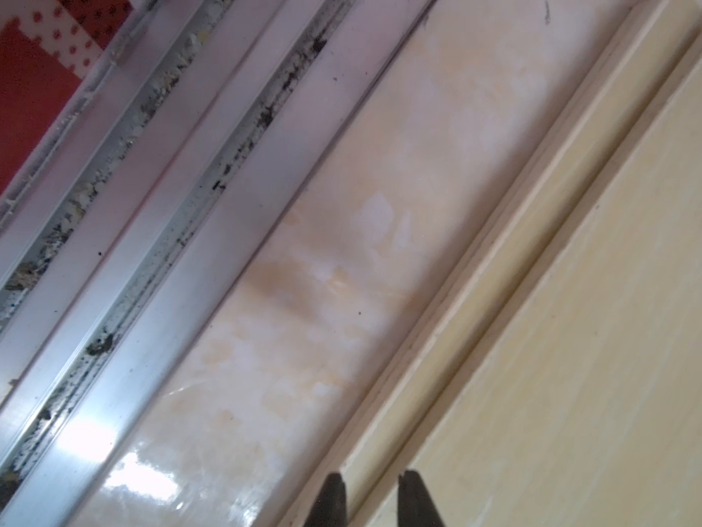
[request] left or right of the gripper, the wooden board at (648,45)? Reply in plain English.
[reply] In the photo, the wooden board at (648,45) is found to the right of the gripper.
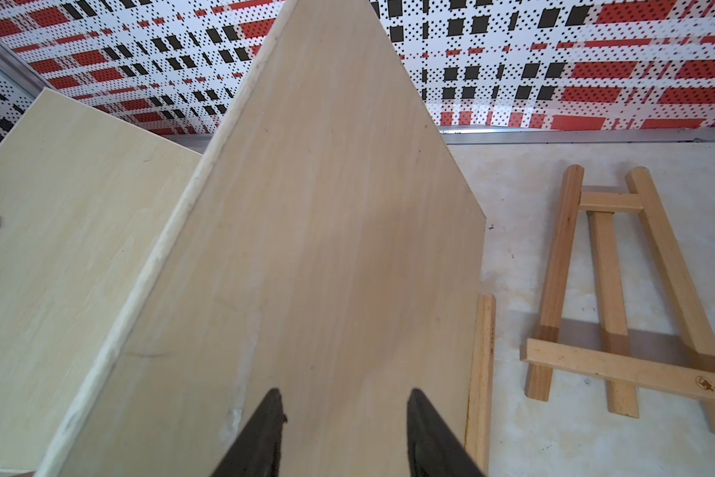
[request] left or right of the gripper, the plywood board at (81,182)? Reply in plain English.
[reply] In the photo, the plywood board at (81,182) is found to the left of the gripper.
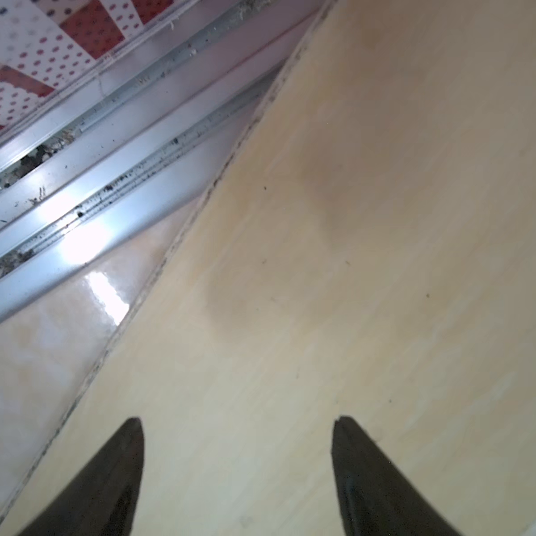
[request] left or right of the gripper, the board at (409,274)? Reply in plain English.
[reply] In the photo, the board at (409,274) is found to the right of the gripper.
